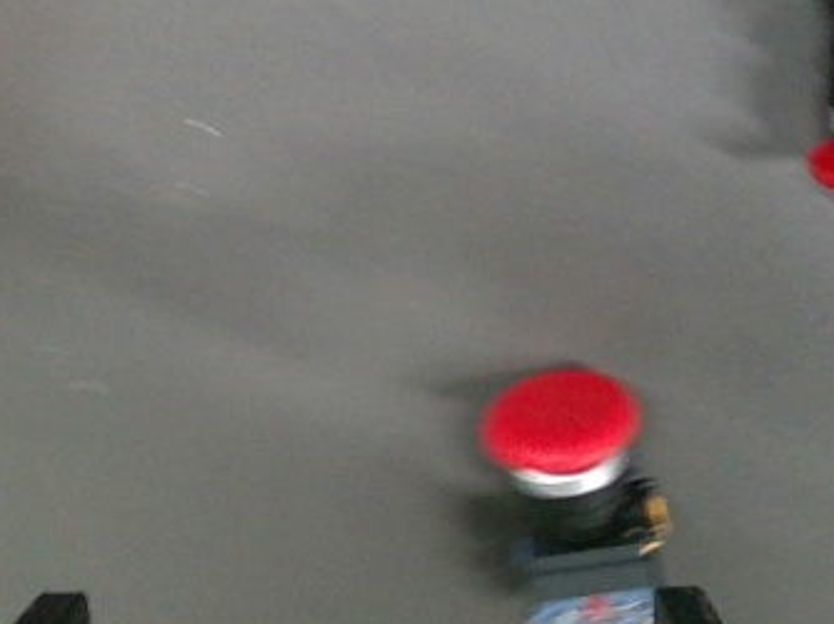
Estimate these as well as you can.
Taking its longest dimension, the red-capped button at 565,420 measures about 4 cm.
